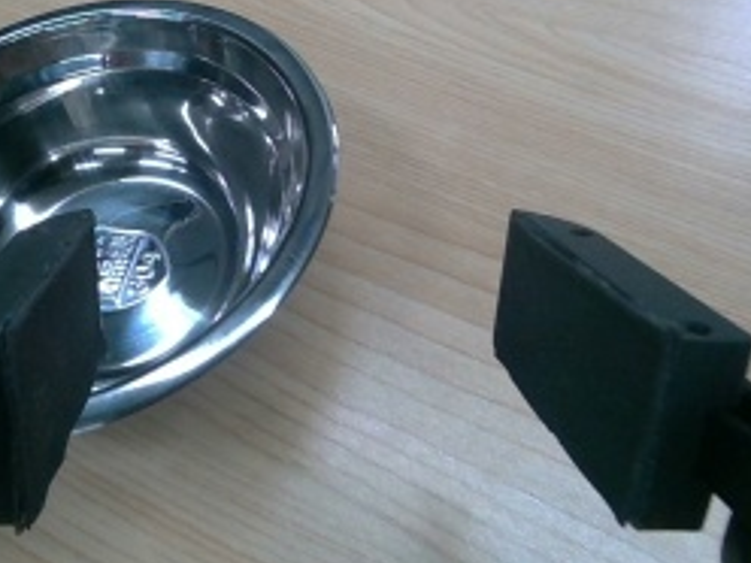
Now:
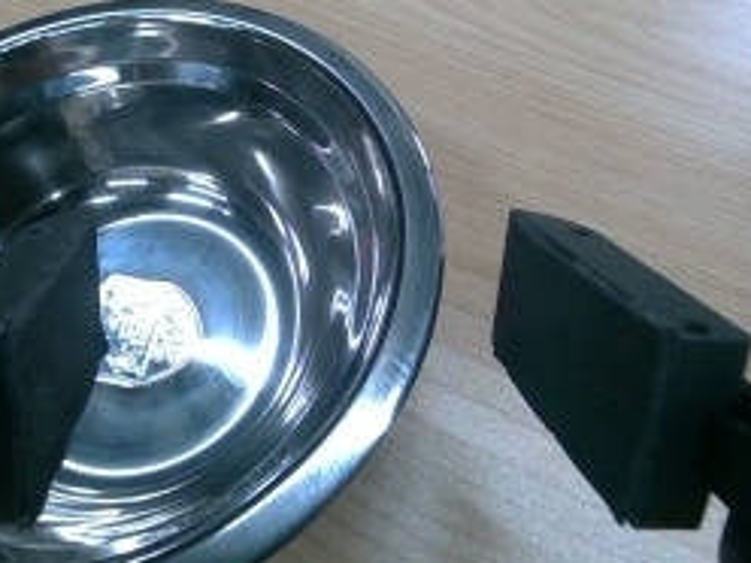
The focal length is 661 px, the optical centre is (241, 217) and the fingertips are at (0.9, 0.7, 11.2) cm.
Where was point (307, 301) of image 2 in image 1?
[249, 243]
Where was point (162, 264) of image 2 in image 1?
[136, 216]
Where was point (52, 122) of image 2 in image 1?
[48, 101]
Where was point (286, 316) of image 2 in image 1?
[231, 255]
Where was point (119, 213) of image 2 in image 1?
[104, 176]
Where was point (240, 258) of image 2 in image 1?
[200, 211]
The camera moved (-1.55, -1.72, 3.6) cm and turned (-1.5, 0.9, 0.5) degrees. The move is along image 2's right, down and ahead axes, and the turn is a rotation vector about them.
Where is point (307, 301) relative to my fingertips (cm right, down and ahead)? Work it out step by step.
In image 1: (249, 243)
Lens distortion: small
With the camera's turn undone = (249, 243) rotated by (1.5, -0.9, -0.5) degrees = (239, 226)
Shift in y = 226 - 301 = -75 px
Pixels from centre = 226 - 217 = 9 px
Depth = (focal length * move down - pixels from centre * move ahead) / shift = (661 * (-1.72) - 9 * 3.6) / (-75) = (-1136.92 - 32.4) / (-75) = -1169.32 / (-75) = 15.6 cm
Right of the camera = (x - centre x) * depth / focal length = (307 - 241) * 15.6 / 661 = 1.6 cm
Down from the camera = (y - centre y) * depth / focal length = (301 - 217) * 15.6 / 661 = 2.0 cm
From the fingertips = (right, down, depth) - fingertips = (1.6, 2.0, 15.6) - (0.9, 0.7, 11.2) = (0.7, 1.3, 4.4) cm
Between the fingers? no
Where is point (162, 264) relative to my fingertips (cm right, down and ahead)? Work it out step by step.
In image 1: (136, 216)
Lens distortion: small
With the camera's turn undone = (136, 216) rotated by (1.5, -0.9, -0.5) degrees = (125, 200)
Shift in y = 200 - 264 = -64 px
Pixels from centre = 200 - 217 = -17 px
Depth = (focal length * move down - pixels from centre * move ahead) / shift = (661 * (-1.72) - (-17) * 3.6) / (-64) = (-1136.92 - (-61.2)) / (-64) = -1075.72 / (-64) = 16.8 cm
Right of the camera = (x - centre x) * depth / focal length = (162 - 241) * 16.8 / 661 = -2.0 cm
Down from the camera = (y - centre y) * depth / focal length = (264 - 217) * 16.8 / 661 = 1.2 cm
From the fingertips = (right, down, depth) - fingertips = (-2.0, 1.2, 16.8) - (0.9, 0.7, 11.2) = (-2.9, 0.5, 5.6) cm
Between the fingers? no
